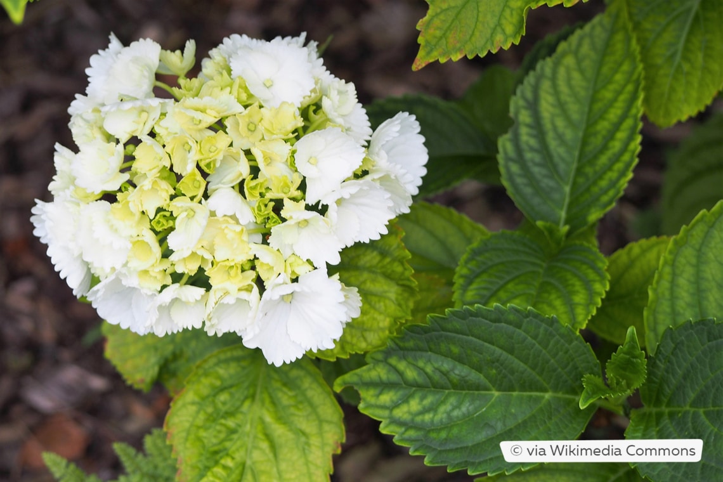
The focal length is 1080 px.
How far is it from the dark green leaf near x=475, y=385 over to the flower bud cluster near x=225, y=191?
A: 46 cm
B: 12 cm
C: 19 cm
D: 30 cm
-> B
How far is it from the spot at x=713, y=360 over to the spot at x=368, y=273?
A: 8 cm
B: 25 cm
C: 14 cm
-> C
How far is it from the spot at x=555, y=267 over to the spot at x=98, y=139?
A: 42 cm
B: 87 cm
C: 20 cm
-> C
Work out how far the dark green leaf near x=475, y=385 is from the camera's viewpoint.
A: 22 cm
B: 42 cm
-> B
